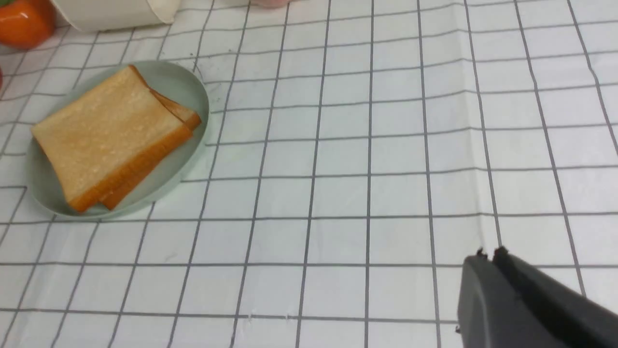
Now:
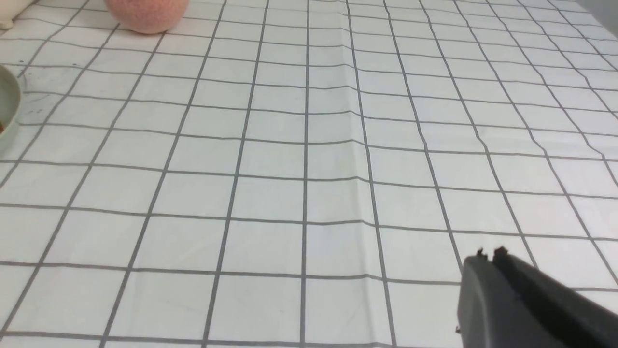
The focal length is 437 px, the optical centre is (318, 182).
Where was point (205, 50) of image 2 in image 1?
[326, 13]
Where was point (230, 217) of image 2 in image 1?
[370, 174]
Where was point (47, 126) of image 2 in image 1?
[227, 112]
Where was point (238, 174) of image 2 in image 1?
[371, 135]
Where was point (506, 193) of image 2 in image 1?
[612, 126]
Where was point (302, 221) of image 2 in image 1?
[426, 171]
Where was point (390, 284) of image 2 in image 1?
[500, 218]
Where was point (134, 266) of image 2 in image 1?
[312, 215]
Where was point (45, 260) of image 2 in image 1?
[256, 215]
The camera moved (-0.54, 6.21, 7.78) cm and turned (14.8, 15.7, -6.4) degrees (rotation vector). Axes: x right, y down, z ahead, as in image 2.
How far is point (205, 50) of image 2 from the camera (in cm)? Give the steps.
Same point in image 1: (326, 13)
Lens distortion: small
Without the rotation = (326, 13) rotated by (-14.8, -15.7, 6.4) degrees = (219, 126)
Shift in y = 126 - 50 = 76 px
Pixels from centre = 126 - 182 = -56 px
Depth = (focal length · move down - pixels from centre · move ahead) / shift = (437 · 6.21 - (-56) · 7.78) / 76 = (2713.77 - (-435.68)) / 76 = 3149.45 / 76 = 41.4 cm
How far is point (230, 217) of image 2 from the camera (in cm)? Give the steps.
Same point in image 1: (370, 174)
Lens distortion: small
Without the rotation = (370, 174) rotated by (-14.8, -15.7, 6.4) degrees = (243, 289)
Shift in y = 289 - 217 = 72 px
Pixels from centre = 289 - 182 = 107 px
Depth = (focal length · move down - pixels from centre · move ahead) / shift = (437 · 6.21 - 107 · 7.78) / 72 = (2713.77 - 832.46) / 72 = 1881.31 / 72 = 26.1 cm
